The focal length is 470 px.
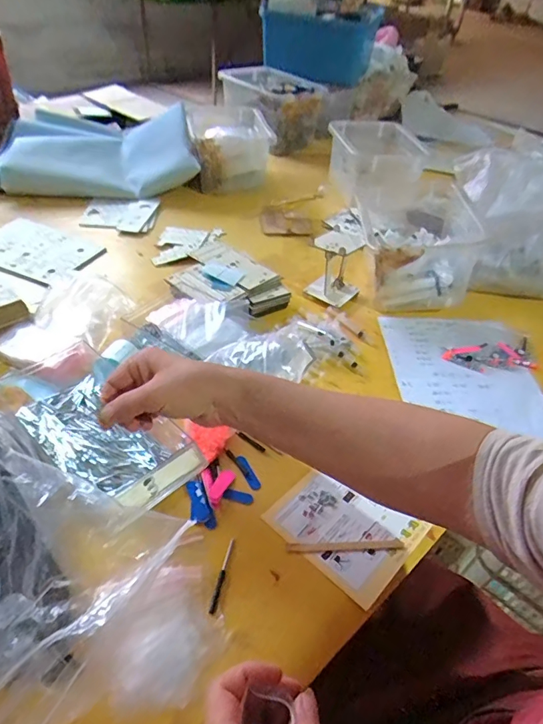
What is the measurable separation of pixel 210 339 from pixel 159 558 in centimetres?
34.4

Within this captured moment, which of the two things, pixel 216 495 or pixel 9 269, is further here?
pixel 9 269

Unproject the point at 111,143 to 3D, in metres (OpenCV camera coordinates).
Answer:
(-0.385, -0.524, 1.154)

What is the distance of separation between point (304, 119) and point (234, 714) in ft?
4.622

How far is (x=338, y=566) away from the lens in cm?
45.4

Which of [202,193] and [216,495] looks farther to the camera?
[202,193]

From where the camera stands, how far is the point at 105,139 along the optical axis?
1159 millimetres

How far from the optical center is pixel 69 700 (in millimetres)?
337

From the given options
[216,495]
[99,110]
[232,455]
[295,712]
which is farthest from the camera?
[99,110]

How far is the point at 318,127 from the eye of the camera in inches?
56.70

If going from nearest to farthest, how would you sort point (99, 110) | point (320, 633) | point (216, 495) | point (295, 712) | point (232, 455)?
point (295, 712) → point (320, 633) → point (216, 495) → point (232, 455) → point (99, 110)

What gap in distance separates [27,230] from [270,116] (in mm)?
733

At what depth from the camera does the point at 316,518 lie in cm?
49.4

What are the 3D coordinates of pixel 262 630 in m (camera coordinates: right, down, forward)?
(-0.009, 0.244, 0.405)

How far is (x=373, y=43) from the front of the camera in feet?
5.171

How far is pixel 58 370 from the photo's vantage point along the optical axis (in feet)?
1.994

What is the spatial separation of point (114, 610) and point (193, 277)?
0.544 meters

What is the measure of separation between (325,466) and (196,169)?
856 millimetres

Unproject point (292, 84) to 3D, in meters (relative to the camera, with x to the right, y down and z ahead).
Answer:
(0.052, -0.711, 1.259)

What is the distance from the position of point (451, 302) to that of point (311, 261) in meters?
0.271

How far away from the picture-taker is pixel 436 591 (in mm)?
582

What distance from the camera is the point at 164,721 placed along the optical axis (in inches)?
13.72

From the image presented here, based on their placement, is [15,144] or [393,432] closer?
[393,432]
